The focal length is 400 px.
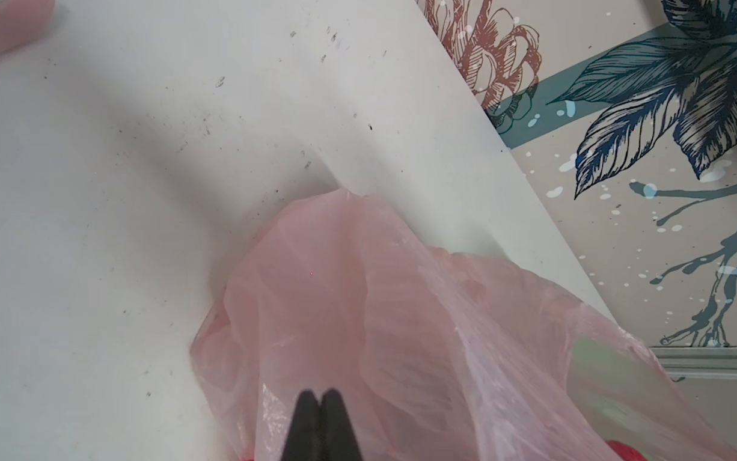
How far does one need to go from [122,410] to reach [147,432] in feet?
0.063

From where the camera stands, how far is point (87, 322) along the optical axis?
8.17 inches

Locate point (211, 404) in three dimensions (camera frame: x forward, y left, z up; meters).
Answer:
(0.249, 0.097, -0.098)

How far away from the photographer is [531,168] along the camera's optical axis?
74.7 centimetres

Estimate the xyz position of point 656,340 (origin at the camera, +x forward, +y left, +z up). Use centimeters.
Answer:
(96.3, -58.8, -20.4)

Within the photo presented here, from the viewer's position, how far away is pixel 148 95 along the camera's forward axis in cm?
25.0

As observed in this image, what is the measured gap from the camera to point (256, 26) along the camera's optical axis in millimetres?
334

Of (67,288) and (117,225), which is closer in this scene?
(67,288)

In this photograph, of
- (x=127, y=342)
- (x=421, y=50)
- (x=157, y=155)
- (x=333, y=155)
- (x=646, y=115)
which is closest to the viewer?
(x=127, y=342)

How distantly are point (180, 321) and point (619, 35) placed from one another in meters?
0.626

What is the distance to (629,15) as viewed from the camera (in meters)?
0.544

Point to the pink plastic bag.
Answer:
(428, 326)

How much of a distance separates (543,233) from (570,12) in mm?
334

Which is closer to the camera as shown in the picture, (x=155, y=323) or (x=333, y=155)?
(x=155, y=323)

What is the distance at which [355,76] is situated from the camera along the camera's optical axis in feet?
1.411

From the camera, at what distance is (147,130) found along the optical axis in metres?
0.246

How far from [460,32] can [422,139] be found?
0.211 metres

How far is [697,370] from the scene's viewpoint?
928 mm
